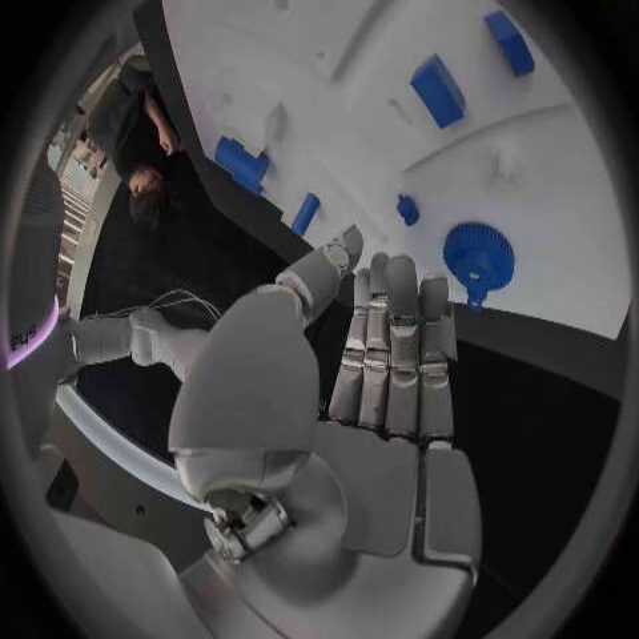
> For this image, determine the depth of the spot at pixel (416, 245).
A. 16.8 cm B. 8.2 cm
A
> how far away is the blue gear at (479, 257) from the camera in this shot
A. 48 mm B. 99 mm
B
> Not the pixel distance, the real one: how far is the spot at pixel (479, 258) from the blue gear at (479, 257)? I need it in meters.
0.001 m
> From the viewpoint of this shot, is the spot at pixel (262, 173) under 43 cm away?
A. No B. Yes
B
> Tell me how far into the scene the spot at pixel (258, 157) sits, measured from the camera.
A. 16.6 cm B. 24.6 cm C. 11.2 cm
A
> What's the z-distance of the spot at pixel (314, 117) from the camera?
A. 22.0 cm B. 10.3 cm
B
